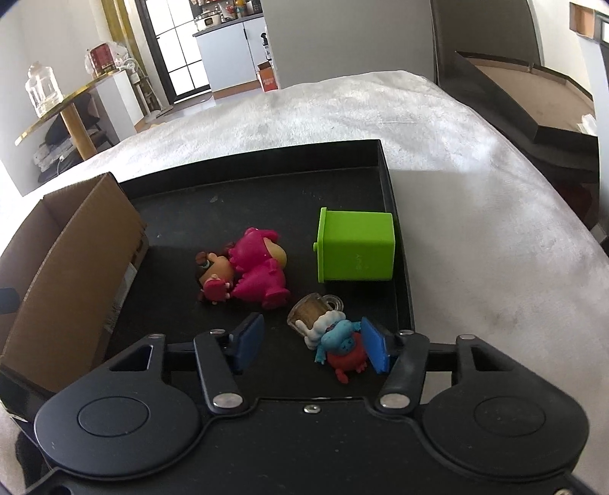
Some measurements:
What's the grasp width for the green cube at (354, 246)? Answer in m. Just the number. 0.050
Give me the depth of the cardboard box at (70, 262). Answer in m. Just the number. 0.159
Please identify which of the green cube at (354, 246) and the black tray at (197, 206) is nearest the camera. green cube
